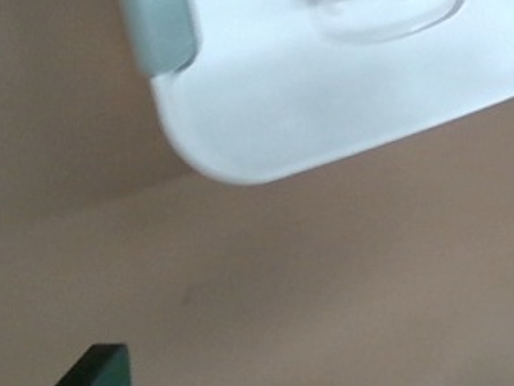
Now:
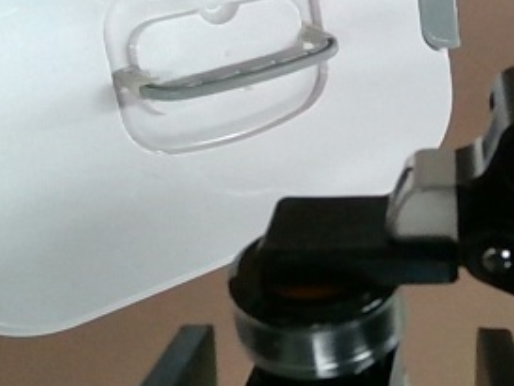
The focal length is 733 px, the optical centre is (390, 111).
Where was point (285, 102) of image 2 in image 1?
[434, 10]
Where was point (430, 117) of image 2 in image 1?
out of view
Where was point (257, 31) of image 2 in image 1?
out of view
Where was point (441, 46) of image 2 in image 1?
out of view
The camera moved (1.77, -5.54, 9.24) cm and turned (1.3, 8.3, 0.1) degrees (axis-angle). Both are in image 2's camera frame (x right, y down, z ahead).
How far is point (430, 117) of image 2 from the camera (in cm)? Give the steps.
In image 1: out of view, so can't triangulate
Depth ≈ 49.3 cm
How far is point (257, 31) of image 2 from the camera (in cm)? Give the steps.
In image 1: out of view, so can't triangulate
Depth ≈ 40.1 cm
